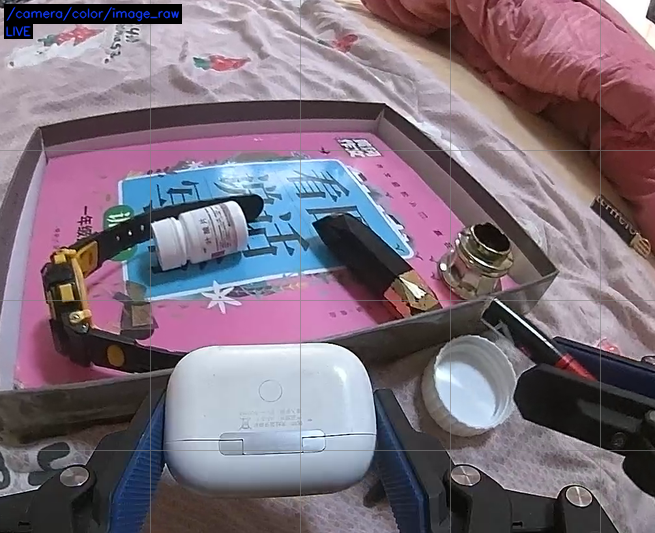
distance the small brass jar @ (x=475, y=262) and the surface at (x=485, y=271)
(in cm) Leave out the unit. 0.7
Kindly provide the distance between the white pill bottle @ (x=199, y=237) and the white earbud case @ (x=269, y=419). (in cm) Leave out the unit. 11.7
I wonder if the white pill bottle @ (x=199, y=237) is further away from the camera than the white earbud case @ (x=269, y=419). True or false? True.
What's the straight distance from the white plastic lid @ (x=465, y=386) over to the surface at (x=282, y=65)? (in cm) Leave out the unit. 43.8
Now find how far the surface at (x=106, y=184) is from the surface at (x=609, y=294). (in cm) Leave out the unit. 39.9
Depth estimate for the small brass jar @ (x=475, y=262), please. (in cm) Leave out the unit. 21.6
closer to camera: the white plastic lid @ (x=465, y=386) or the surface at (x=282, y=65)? white plastic lid @ (x=465, y=386)
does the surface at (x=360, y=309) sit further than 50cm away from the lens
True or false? False.
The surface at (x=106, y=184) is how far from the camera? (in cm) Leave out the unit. 24.0
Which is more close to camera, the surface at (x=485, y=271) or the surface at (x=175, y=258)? surface at (x=175, y=258)
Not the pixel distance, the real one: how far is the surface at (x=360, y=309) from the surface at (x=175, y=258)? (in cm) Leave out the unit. 9.7
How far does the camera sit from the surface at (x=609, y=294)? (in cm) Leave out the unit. 27.9
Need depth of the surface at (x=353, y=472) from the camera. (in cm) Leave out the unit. 9.5
